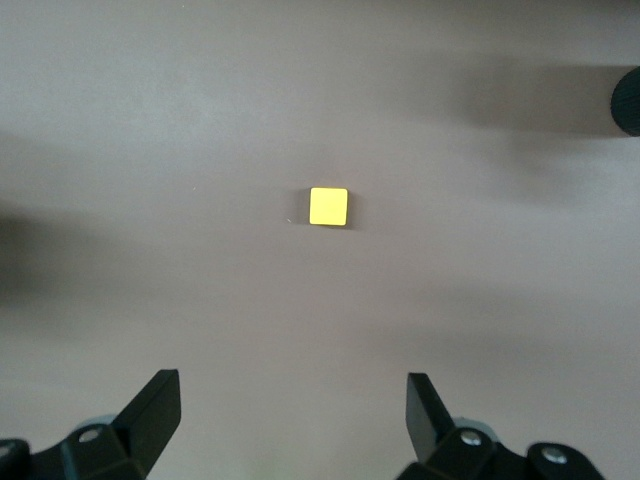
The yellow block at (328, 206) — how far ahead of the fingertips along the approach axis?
roughly 15.0 in
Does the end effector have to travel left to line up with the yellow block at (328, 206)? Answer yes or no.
no
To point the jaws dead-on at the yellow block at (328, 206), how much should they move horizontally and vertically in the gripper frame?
0.9 in right; 2.5 in up
